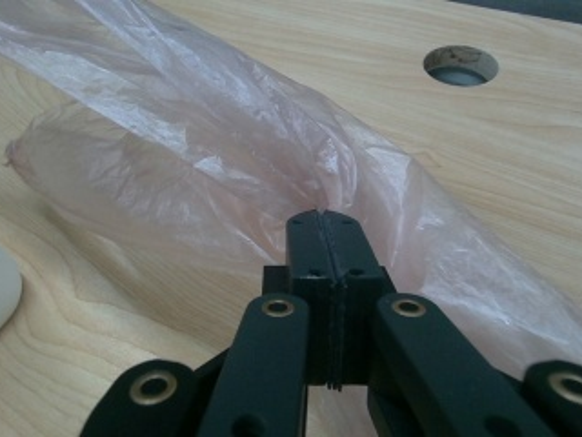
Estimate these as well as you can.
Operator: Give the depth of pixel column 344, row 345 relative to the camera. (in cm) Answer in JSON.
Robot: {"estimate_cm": 8.0}
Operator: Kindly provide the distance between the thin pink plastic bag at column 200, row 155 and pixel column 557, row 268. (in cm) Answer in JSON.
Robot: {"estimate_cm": 16.6}
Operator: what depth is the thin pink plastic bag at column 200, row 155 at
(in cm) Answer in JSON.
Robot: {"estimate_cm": 15.2}
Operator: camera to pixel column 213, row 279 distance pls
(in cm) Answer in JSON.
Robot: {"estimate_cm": 19.3}
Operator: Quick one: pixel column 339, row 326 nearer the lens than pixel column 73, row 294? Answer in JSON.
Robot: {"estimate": true}
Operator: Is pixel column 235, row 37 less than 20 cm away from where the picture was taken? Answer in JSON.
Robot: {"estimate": false}
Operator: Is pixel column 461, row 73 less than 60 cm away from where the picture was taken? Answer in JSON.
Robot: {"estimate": true}
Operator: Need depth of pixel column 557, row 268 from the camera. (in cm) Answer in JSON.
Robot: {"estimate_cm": 18.2}
